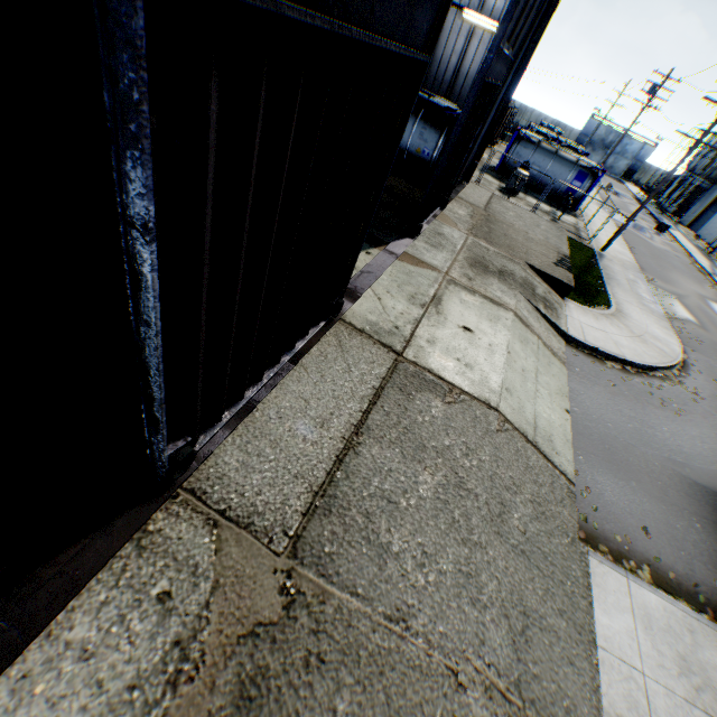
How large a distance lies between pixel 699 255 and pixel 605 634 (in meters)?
40.0

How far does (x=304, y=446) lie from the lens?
5.16 metres

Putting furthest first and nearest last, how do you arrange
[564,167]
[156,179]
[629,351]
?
1. [564,167]
2. [629,351]
3. [156,179]

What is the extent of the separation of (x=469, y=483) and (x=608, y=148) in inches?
3060

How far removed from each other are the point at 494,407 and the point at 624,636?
385 centimetres

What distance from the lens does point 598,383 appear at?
34.9 ft

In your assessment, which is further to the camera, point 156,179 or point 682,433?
point 682,433

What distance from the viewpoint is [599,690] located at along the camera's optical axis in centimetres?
467

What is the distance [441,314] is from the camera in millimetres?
9047

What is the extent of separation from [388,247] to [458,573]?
28.1ft

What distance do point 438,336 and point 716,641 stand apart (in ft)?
22.4

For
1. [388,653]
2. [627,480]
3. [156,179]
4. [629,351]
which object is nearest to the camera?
[156,179]

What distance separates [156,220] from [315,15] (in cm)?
173

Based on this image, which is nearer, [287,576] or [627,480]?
[287,576]

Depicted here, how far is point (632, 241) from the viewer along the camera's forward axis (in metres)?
27.5

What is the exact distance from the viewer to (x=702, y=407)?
11.8 meters

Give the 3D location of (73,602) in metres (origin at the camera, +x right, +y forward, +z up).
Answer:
(-2.61, 3.28, -2.23)

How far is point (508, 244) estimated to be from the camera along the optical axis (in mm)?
14672

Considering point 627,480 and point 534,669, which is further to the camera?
point 627,480

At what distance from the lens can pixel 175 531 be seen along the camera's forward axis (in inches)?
154

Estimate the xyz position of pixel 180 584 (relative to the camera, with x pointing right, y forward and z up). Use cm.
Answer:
(-179, 362, -228)

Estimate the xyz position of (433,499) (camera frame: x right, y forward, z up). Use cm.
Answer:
(109, 526, -206)

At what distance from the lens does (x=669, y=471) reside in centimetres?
878
